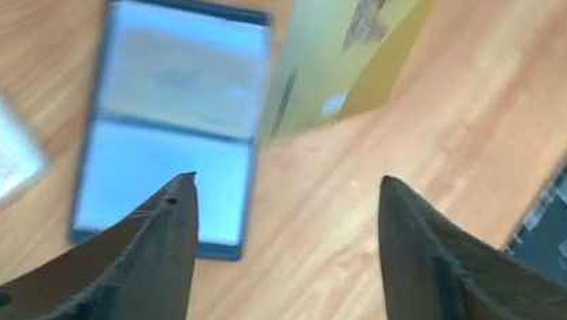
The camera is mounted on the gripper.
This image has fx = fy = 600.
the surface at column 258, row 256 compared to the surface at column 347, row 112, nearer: surface at column 347, row 112
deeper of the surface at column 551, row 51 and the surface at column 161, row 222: surface at column 551, row 51
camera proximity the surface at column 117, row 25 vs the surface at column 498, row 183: surface at column 117, row 25
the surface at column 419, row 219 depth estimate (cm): 11.1
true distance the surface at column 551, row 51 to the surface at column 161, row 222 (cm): 41.0
